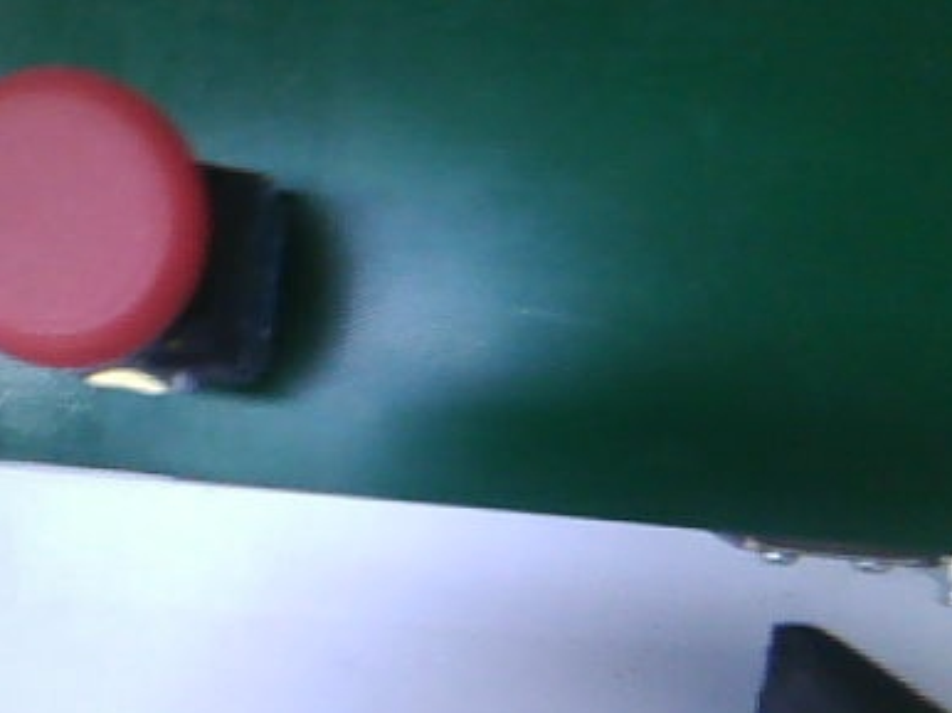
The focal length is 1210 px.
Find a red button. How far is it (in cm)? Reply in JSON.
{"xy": [60, 191], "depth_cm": 14.9}
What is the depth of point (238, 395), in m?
0.221
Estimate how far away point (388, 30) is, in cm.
21.8
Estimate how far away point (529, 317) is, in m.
0.215
